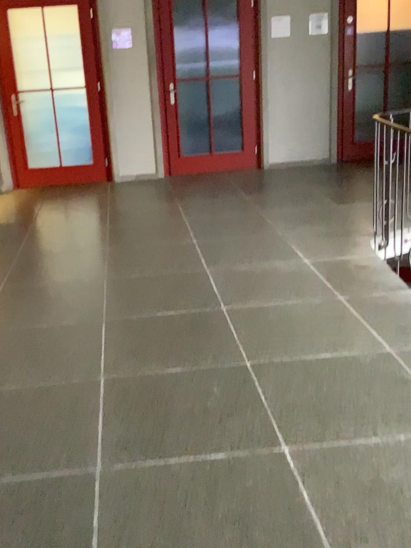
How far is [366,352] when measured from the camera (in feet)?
10.3

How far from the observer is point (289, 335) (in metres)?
3.33

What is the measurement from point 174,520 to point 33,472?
58 cm

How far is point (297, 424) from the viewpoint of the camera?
2561 mm

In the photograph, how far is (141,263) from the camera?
14.7ft

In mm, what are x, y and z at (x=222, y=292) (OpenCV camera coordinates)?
(105, 115, 3905)

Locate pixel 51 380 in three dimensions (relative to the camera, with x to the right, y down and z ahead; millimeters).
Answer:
(-712, 491, 2963)

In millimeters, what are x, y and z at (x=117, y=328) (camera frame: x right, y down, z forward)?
(-476, 298, 3468)

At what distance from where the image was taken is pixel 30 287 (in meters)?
4.14

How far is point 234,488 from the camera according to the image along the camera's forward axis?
2213 millimetres

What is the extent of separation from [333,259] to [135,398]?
2098mm

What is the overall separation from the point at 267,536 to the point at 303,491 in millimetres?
238

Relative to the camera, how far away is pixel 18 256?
475 centimetres

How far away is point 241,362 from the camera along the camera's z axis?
308cm

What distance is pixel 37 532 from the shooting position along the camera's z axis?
6.66 feet
